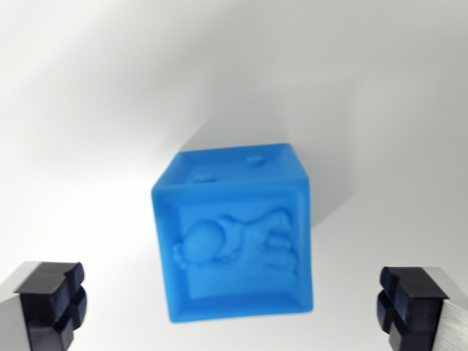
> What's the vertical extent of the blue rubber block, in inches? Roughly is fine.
2 in
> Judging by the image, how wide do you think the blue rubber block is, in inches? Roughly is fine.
2 in
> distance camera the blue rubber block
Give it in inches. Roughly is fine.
5 in
